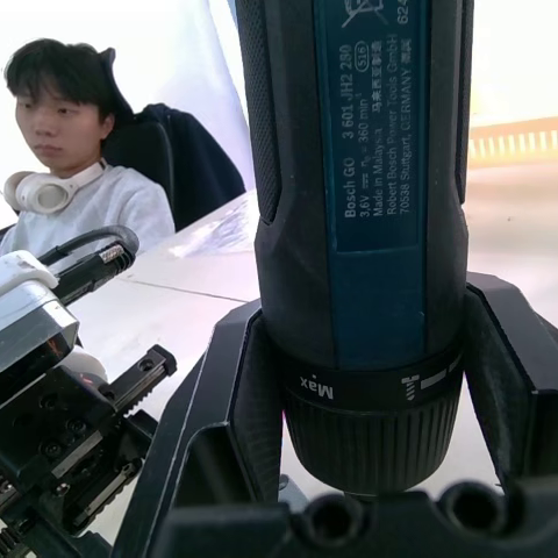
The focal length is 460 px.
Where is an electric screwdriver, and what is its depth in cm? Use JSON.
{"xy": [358, 84], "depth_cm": 5.9}
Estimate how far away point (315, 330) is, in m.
0.072
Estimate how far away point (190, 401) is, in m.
0.064
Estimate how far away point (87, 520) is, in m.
0.162
